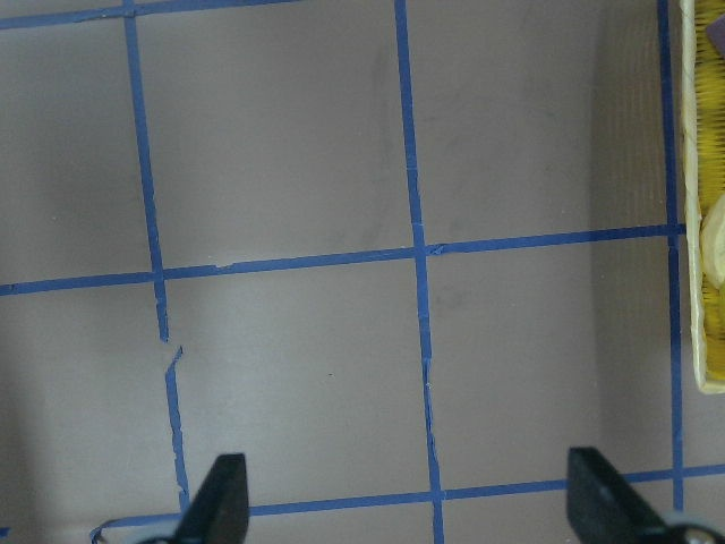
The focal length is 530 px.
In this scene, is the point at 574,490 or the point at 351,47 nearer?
the point at 574,490

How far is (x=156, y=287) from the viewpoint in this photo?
19.38 inches

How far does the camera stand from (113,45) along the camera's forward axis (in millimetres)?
472

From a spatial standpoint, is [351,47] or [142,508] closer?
[351,47]

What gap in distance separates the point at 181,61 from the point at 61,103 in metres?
0.117

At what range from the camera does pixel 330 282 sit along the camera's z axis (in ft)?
1.615

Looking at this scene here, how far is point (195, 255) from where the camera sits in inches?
19.28

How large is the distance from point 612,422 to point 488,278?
0.185 metres

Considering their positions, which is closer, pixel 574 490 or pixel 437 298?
pixel 574 490

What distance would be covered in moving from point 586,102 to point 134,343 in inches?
18.70

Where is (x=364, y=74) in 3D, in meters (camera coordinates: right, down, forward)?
(0.000, -0.180, 0.475)

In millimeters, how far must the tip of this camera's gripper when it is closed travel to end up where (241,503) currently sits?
49

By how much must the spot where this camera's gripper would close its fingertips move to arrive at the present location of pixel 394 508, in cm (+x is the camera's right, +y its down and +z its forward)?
(1.8, 17.1, 35.2)

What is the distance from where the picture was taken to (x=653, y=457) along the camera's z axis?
50.9 centimetres

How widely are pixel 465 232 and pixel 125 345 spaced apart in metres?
0.336

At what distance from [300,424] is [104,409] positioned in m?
0.188

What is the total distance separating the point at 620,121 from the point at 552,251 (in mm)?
132

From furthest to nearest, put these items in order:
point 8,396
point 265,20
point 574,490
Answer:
point 8,396, point 265,20, point 574,490

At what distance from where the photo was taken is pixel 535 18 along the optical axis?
471 millimetres

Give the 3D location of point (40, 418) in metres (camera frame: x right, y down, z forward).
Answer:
(-0.311, 0.139, 0.503)

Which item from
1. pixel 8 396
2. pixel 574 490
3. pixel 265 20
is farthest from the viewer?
pixel 8 396

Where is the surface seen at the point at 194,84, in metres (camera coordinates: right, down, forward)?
(-0.153, -0.172, 0.476)

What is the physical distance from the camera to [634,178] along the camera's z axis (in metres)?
0.485

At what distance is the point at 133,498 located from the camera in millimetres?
511

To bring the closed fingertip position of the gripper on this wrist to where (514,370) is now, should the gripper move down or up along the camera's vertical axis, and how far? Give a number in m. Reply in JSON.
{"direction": "down", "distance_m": 0.033}

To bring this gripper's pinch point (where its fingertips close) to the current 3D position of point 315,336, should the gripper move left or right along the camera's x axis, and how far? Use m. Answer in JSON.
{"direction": "left", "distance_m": 0.058}

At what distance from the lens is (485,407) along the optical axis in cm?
50.4
